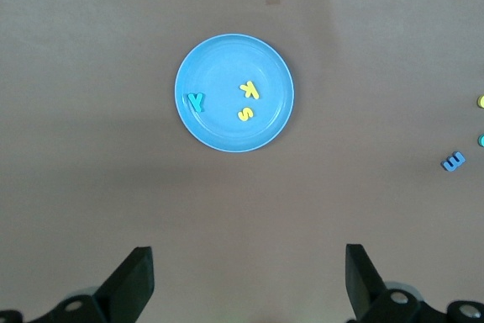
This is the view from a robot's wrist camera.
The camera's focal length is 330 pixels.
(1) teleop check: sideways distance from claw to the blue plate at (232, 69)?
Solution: Left by 57 mm.
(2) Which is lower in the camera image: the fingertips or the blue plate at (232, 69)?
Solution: The fingertips.
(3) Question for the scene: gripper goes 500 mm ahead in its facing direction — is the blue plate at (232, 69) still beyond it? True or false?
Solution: False.
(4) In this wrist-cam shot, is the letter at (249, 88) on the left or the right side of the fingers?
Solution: Left.
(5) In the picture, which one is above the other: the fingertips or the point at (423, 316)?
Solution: The fingertips.
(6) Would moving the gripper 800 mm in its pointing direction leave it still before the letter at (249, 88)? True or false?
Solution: False.
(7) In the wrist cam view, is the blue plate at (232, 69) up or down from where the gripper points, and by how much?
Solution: Up by 127 mm.
